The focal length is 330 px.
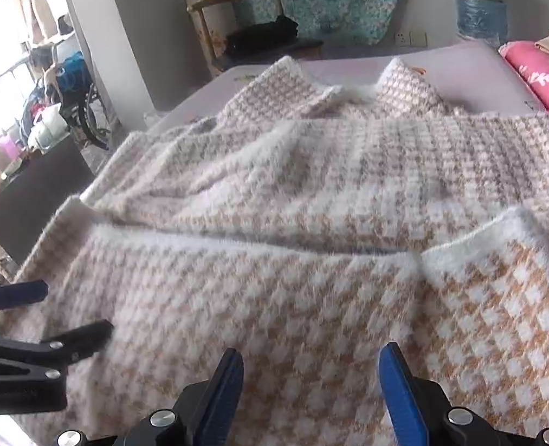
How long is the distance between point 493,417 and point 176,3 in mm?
2044

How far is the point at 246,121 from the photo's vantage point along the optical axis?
379 millimetres

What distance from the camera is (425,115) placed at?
293mm

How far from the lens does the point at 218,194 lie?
0.760 ft

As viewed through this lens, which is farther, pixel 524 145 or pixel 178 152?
pixel 178 152

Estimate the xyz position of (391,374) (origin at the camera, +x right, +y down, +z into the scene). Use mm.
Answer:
(37, 48, 95)

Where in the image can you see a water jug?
[482,2]

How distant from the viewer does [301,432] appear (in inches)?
4.47

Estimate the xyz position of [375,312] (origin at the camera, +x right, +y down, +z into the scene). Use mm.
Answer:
(46, 40, 143)

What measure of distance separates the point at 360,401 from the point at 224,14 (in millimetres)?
1861

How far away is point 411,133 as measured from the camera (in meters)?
0.24

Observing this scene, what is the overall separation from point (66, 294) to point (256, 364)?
0.17 m

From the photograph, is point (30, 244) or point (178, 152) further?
point (30, 244)

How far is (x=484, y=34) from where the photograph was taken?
116.4 cm

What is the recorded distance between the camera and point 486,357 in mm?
113

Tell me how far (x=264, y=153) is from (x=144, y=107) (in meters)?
1.57

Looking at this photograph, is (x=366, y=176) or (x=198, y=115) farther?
(x=198, y=115)

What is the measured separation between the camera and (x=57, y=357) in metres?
0.13
